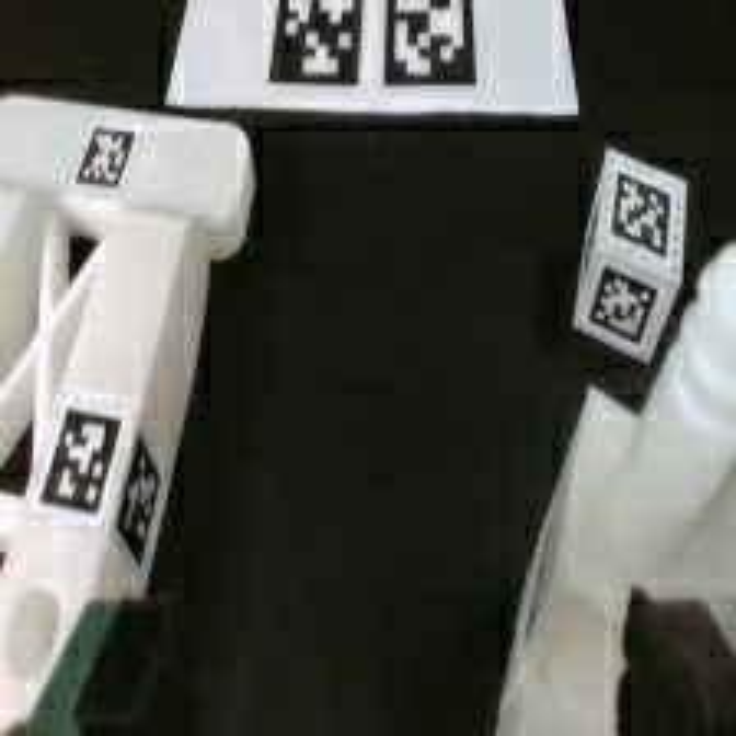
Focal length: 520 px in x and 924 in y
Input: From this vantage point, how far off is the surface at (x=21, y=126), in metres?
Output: ~0.234 m
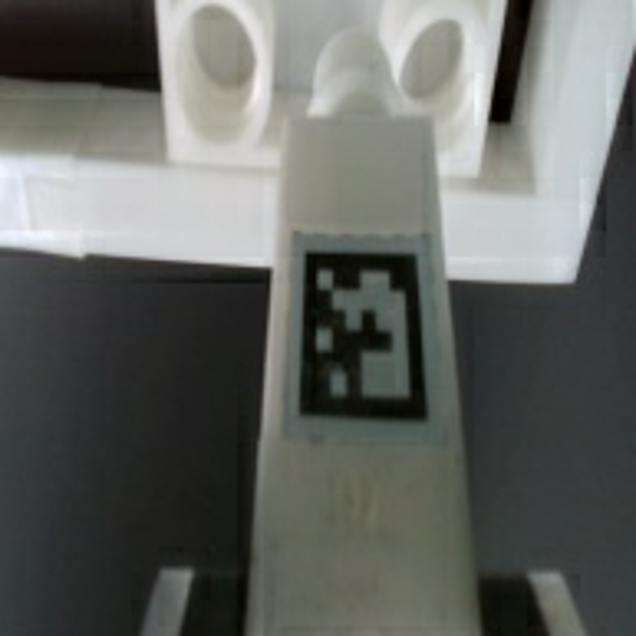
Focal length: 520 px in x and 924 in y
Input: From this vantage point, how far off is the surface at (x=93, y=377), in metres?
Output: ~0.235 m
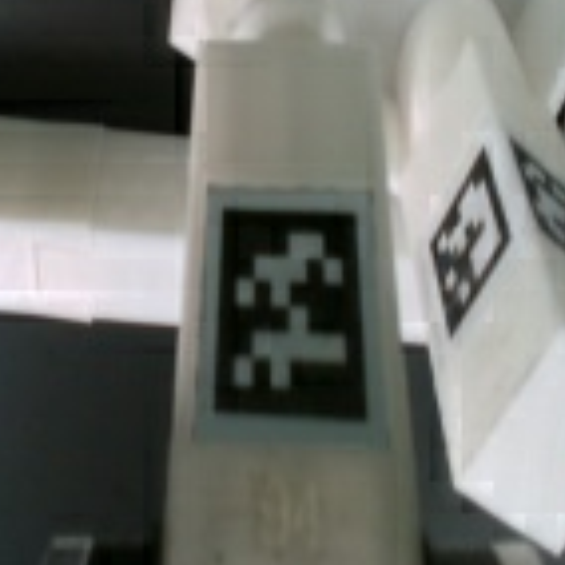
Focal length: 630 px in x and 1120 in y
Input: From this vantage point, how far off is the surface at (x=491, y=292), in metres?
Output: ~0.144 m
